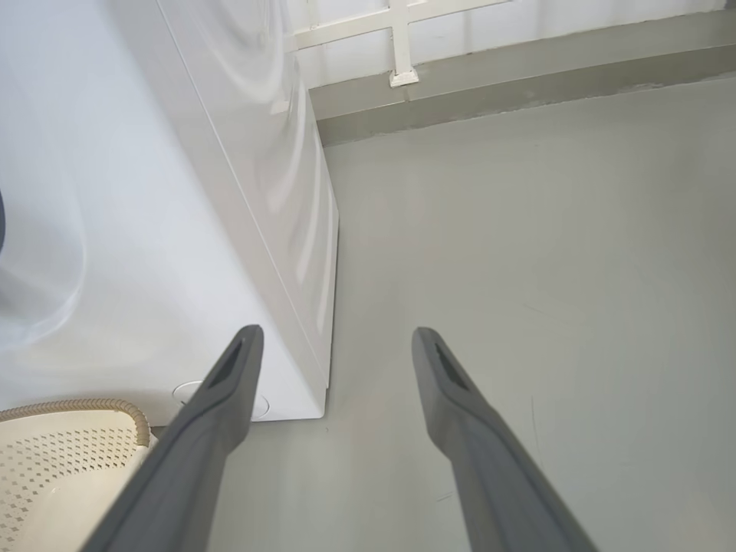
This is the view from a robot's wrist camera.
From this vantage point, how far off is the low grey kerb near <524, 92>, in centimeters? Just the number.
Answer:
85.1
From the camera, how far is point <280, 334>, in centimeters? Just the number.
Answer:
31.9
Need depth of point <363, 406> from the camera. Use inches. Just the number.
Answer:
18.0
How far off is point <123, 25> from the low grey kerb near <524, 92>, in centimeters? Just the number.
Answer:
88.0
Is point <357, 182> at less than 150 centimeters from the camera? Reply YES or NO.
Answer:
YES
